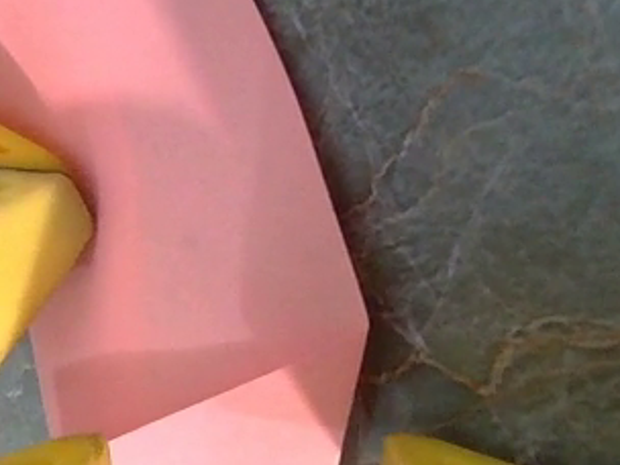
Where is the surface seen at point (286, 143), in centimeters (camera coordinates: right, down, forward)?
(-0.3, -1.1, 10.0)

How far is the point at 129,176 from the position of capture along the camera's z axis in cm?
12.5

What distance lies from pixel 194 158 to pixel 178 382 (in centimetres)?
3.8

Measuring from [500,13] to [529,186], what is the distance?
0.02m

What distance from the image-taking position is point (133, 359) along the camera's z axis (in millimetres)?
136

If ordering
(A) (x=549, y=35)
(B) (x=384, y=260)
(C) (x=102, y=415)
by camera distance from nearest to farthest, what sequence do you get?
1. (A) (x=549, y=35)
2. (B) (x=384, y=260)
3. (C) (x=102, y=415)

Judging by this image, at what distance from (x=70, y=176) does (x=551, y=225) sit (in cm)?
8.8

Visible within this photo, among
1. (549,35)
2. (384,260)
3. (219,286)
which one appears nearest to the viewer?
(549,35)

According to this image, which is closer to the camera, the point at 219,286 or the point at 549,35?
the point at 549,35

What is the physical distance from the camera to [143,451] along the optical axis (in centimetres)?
13.9

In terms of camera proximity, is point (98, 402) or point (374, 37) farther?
point (98, 402)

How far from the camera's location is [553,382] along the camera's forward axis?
3.22 inches

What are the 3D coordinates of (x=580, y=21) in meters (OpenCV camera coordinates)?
(0.024, -0.018, 0.070)

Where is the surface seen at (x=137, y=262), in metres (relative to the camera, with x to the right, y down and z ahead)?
(-0.028, 0.005, 0.129)

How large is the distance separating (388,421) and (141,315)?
50 millimetres

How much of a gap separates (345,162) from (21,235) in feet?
0.20

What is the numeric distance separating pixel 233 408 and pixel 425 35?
0.206 feet

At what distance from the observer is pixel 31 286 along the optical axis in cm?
13.1

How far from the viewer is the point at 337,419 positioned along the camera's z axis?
0.342 ft

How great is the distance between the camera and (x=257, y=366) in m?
0.11

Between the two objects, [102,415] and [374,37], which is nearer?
[374,37]

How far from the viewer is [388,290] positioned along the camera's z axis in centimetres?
9.5

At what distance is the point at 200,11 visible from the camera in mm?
104
